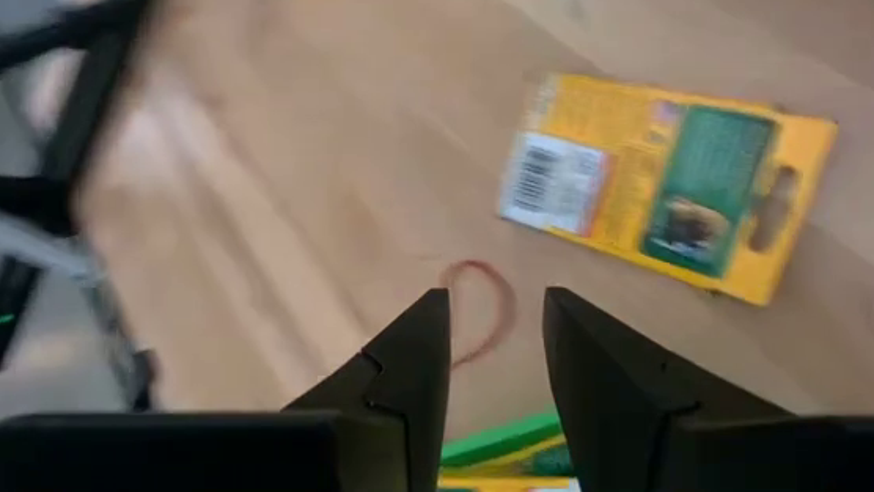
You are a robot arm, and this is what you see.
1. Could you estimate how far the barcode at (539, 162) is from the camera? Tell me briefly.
Around 0.231 meters.
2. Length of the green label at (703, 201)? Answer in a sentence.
I'd put the green label at (703, 201) at 0.061 meters.
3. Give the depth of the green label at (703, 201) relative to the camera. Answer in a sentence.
That's 0.195 meters.
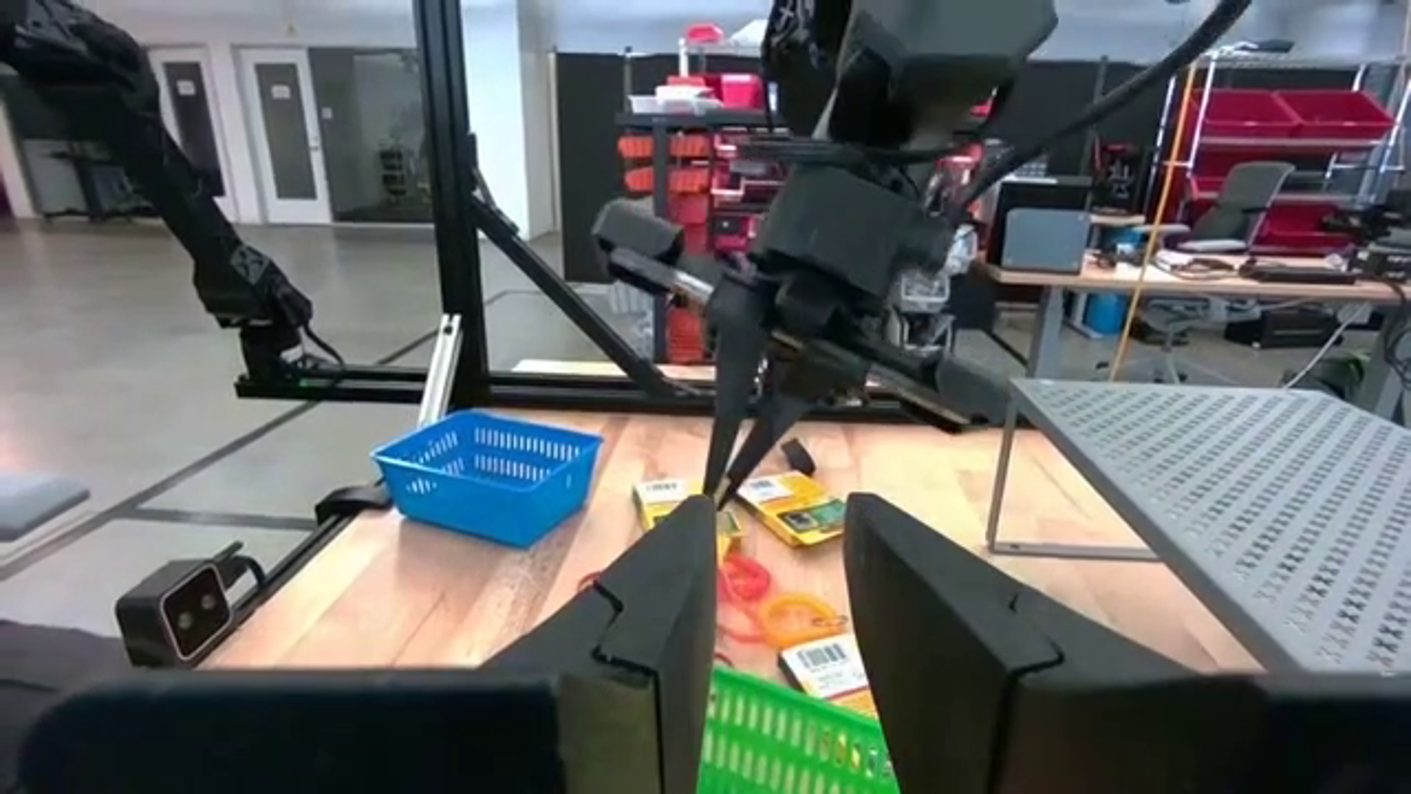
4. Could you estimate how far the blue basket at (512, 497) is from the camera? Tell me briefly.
Around 0.510 meters.
